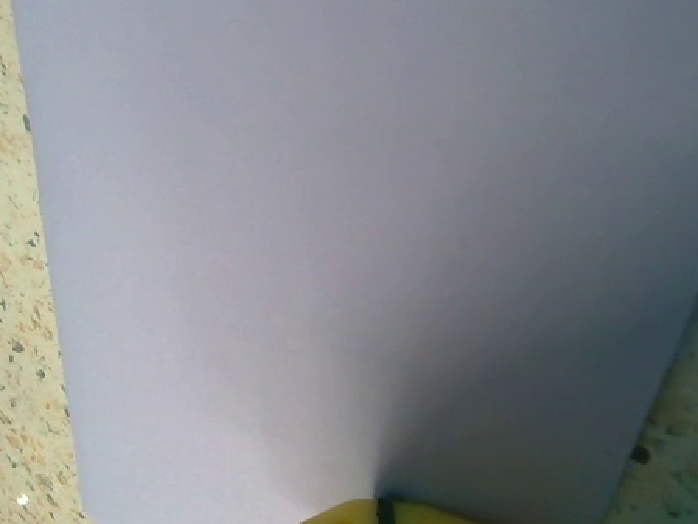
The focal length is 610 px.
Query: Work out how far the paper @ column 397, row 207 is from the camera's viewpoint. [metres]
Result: 0.073 m
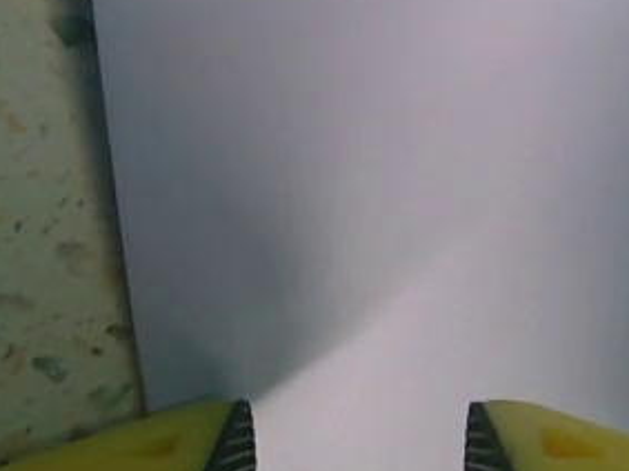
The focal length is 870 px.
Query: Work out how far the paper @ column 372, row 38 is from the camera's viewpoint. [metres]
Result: 0.096 m
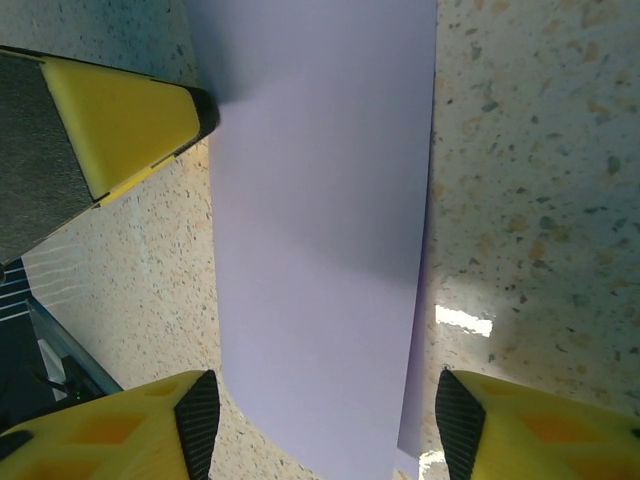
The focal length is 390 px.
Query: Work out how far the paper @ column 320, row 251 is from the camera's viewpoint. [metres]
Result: 0.132 m
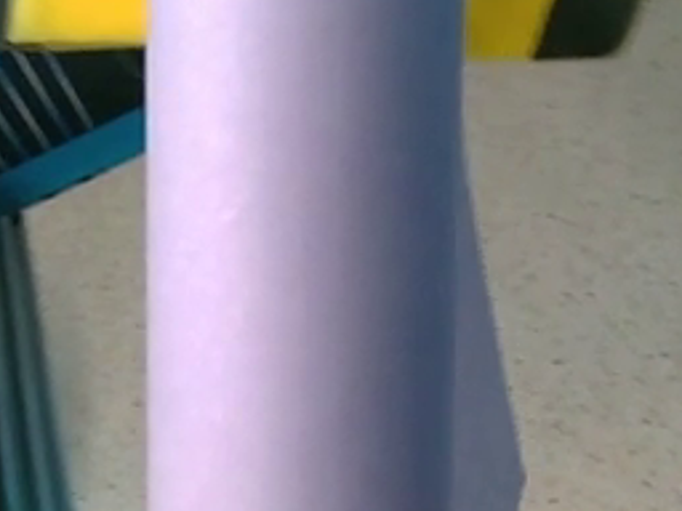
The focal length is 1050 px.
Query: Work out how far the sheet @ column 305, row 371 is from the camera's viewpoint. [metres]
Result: 0.048 m
